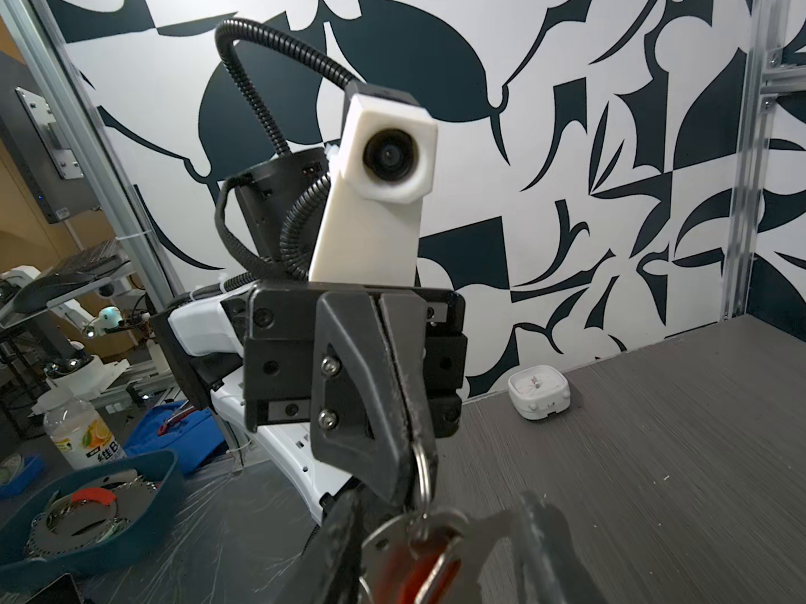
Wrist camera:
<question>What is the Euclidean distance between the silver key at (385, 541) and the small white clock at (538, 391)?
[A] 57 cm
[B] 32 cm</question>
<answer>[A]</answer>
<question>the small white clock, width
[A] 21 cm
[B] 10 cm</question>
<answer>[B]</answer>
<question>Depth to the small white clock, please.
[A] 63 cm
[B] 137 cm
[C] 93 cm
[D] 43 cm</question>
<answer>[A]</answer>
